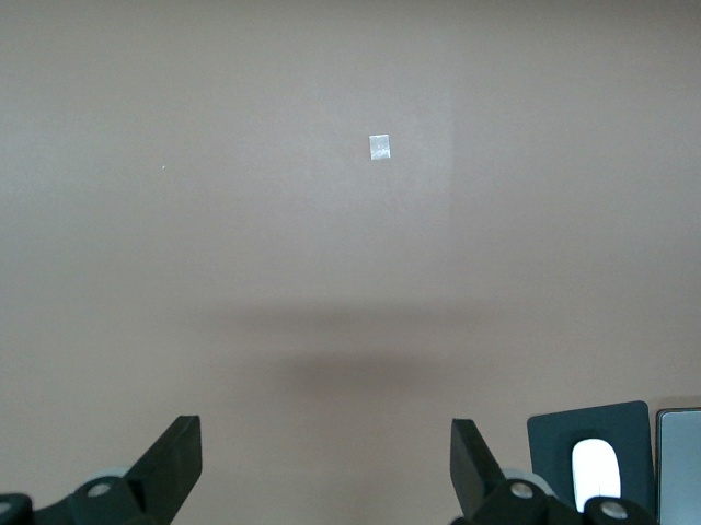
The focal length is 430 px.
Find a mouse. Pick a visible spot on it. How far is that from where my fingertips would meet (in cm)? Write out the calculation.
Where the fingertips would meet: at (327, 427), depth ≈ 16.4 cm
Mouse: at (593, 473), depth ≈ 56.4 cm
Forward = object depth - fingertip depth = 56.4 - 16.4 = 40.0 cm
Right of the fingertips ≈ 33.1 cm
Down from the fingertips ≈ 21.4 cm
Distance = sqrt(forward^2 + right^2 + down^2) = sqrt(40.0^2 + 33.1^2 + 21.4^2) = 56.2 cm
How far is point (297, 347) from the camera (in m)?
0.570
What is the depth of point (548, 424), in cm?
57.2
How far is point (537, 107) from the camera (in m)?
0.526
